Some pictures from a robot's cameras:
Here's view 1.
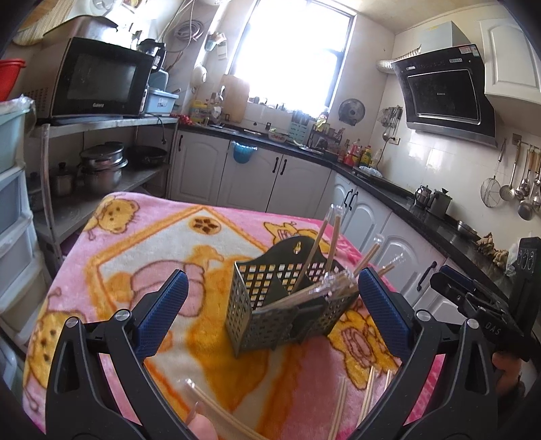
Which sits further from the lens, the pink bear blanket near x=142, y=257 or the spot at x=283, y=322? The pink bear blanket near x=142, y=257
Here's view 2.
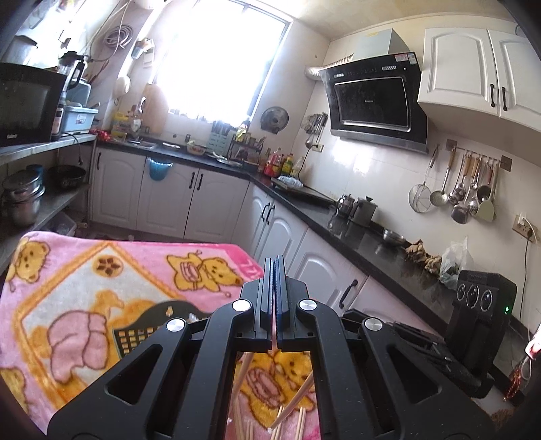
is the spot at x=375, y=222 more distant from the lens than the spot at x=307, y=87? No
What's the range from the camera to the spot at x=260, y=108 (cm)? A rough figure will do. Approx. 194 cm
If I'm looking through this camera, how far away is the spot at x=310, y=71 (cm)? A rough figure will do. Approx. 185 cm
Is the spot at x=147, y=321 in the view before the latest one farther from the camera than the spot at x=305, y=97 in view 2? No
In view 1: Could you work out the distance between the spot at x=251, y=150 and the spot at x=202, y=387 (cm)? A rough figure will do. Approx. 138 cm
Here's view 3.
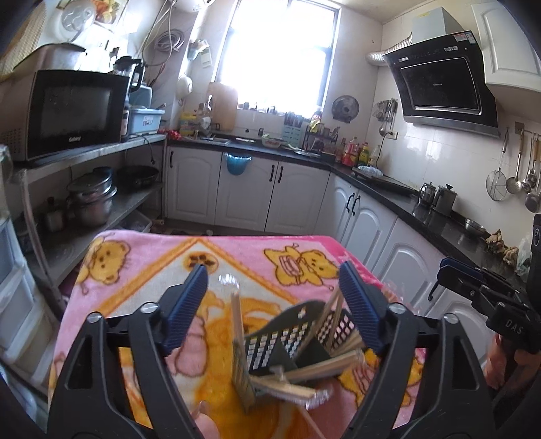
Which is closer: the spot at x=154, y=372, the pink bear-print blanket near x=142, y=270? The spot at x=154, y=372
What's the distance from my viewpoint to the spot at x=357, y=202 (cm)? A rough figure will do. Approx. 115 cm
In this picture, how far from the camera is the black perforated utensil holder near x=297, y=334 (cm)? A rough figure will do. Approx. 25 cm
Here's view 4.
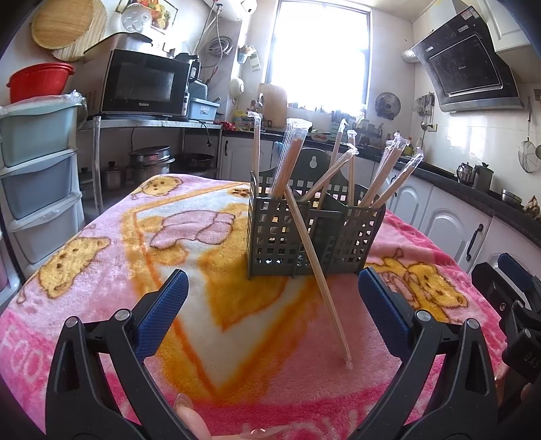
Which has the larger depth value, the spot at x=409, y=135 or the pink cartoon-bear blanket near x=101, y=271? The spot at x=409, y=135
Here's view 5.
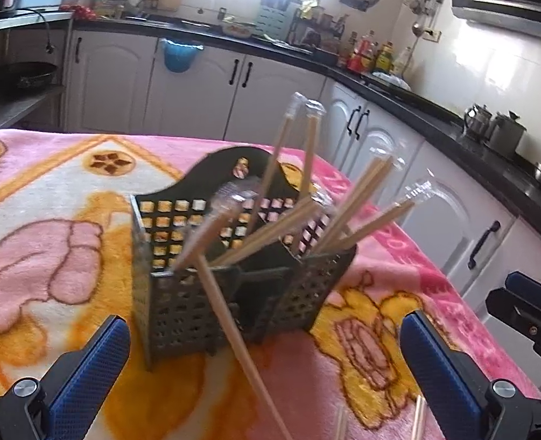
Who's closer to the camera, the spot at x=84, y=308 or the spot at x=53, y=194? The spot at x=84, y=308
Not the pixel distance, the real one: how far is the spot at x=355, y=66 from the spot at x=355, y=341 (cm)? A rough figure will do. Approx. 171 cm
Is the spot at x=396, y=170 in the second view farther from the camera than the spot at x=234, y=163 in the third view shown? No
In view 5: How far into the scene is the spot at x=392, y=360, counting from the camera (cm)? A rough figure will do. Approx. 32 cm
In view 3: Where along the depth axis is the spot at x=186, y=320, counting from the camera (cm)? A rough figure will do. Approx. 8 cm
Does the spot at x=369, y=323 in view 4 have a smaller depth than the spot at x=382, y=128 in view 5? Yes
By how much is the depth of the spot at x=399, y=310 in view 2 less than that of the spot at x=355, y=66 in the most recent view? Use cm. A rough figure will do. 119 cm
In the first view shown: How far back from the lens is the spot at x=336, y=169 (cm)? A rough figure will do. Approx. 149 cm
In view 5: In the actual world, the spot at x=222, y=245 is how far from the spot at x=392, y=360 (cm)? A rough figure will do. Approx. 23 cm
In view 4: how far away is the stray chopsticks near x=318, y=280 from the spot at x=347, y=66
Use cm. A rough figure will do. Approx. 244 cm
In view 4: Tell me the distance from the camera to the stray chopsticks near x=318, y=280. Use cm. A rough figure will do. Approx. 18 cm
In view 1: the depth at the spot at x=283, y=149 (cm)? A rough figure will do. Approx. 150 cm
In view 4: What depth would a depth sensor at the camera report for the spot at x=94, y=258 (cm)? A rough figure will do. Approx. 22 cm
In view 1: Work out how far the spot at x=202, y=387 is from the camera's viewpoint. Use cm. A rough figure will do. Approx. 18 cm
